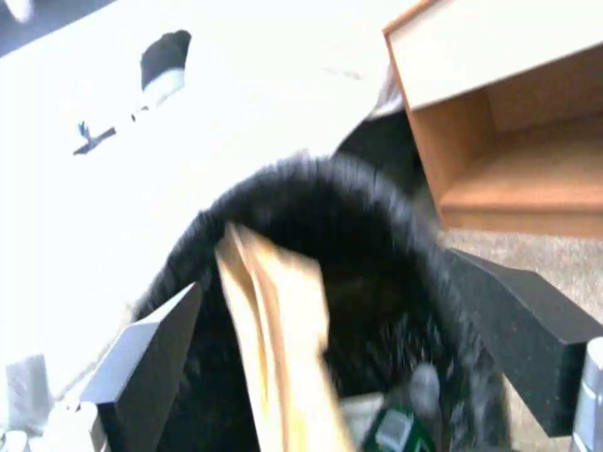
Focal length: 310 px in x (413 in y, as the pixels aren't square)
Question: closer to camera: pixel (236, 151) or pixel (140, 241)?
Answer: Pixel (140, 241).

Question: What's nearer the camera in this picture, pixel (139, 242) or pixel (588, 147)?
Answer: Pixel (139, 242).

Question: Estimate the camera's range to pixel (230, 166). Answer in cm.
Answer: Approximately 57.9 cm.

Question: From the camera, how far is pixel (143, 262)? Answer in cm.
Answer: Approximately 50.6 cm.

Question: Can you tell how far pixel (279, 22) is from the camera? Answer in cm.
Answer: Approximately 60.4 cm.

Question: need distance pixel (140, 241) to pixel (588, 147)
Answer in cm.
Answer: Approximately 85.7 cm.

